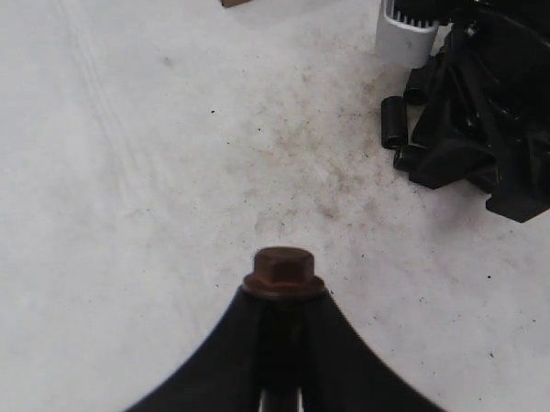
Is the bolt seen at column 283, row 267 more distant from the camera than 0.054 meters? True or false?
True
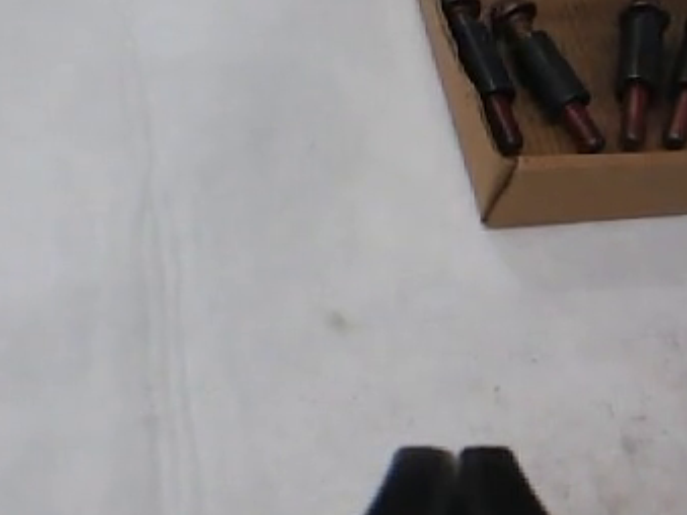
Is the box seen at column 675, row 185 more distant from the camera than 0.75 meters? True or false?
False
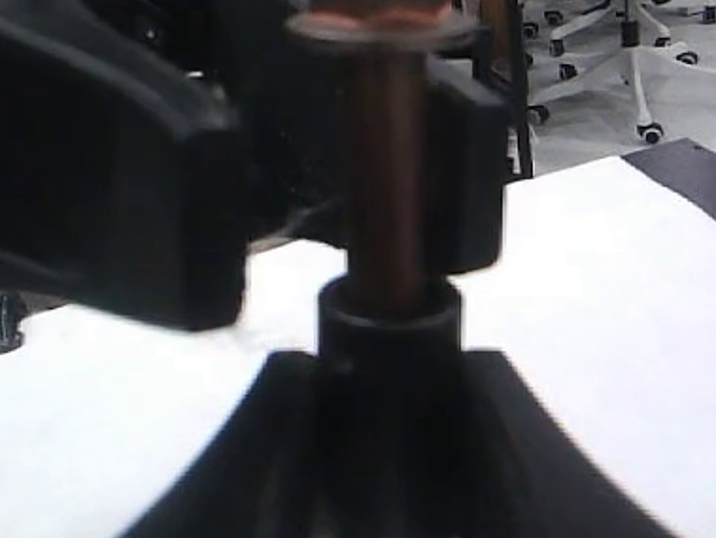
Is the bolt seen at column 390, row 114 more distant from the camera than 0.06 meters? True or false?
True
